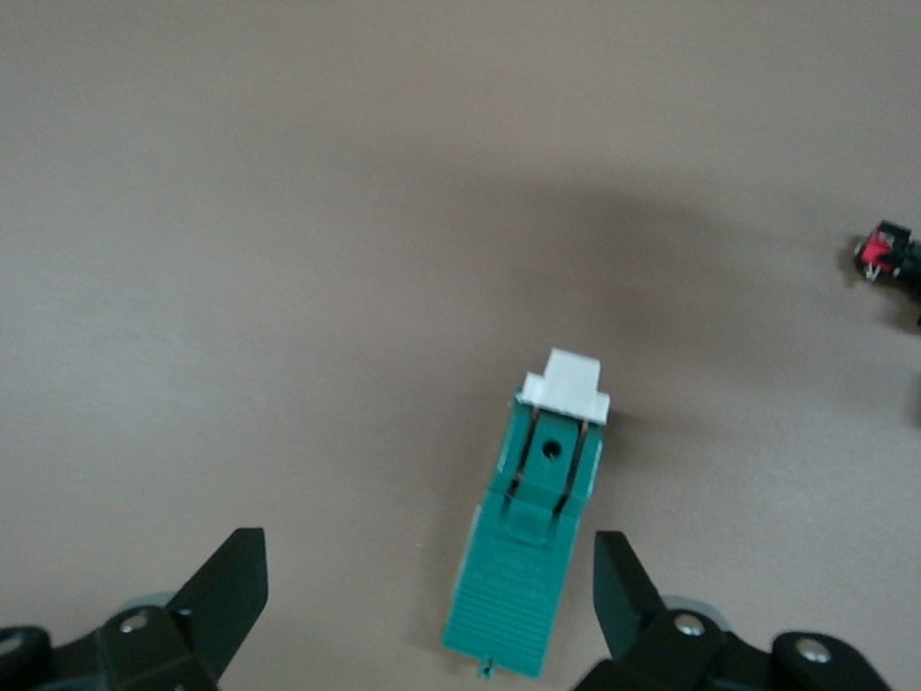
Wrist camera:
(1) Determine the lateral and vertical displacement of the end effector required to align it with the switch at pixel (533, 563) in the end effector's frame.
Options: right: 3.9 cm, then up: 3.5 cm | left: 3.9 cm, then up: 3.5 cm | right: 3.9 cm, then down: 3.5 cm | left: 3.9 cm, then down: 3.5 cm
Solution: right: 3.9 cm, then down: 3.5 cm
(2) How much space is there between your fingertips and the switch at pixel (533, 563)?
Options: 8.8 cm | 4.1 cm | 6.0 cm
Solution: 8.8 cm
